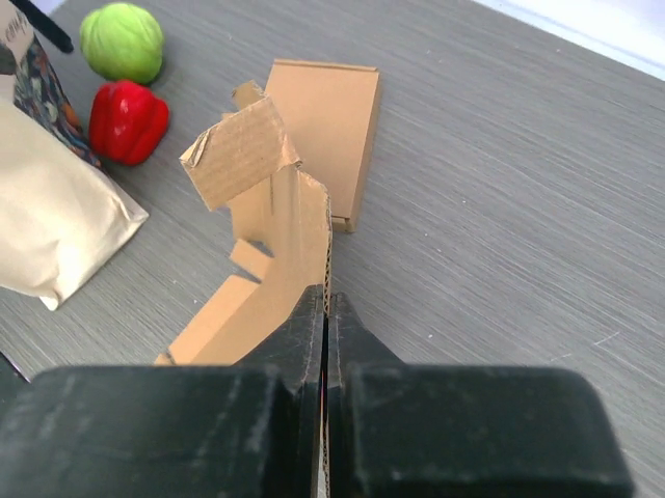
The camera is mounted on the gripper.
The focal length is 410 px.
| point x=544, y=432 distance from lens | 3.1cm |
| point x=386, y=180 distance from lens | 46.5cm |
| point x=223, y=332 depth from viewpoint | 41.7cm |
| point x=610, y=352 camera range | 38.0cm |
